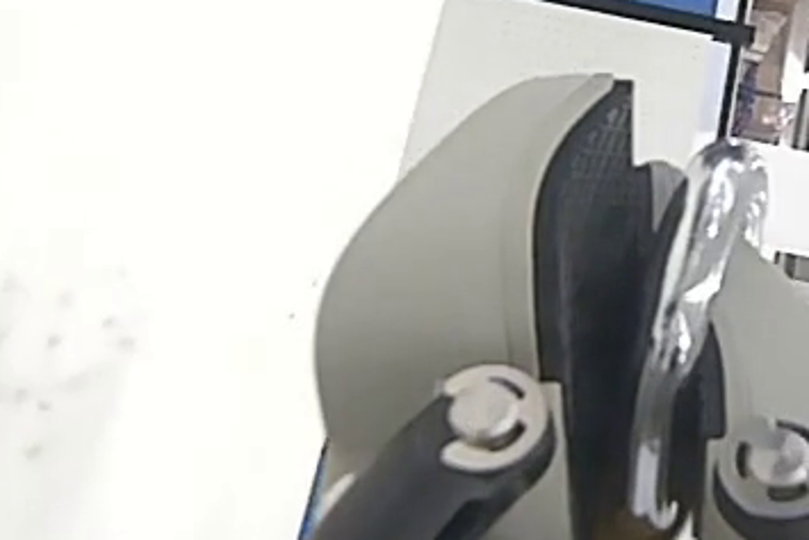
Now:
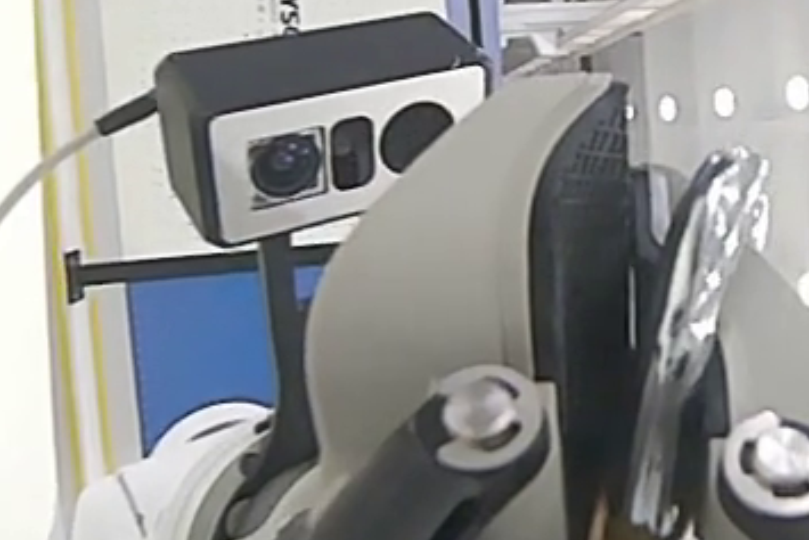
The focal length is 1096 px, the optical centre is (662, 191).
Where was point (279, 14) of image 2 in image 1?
hidden
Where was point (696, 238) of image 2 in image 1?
moved
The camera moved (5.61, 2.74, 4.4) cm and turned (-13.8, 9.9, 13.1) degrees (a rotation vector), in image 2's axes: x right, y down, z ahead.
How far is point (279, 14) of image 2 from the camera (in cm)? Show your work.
Match in image 1: hidden, so can't triangulate
Estimated depth ≈ 289.9 cm
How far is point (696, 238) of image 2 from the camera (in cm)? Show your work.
Match in image 1: it moved, so can't triangulate
Estimated depth ≈ 11.4 cm
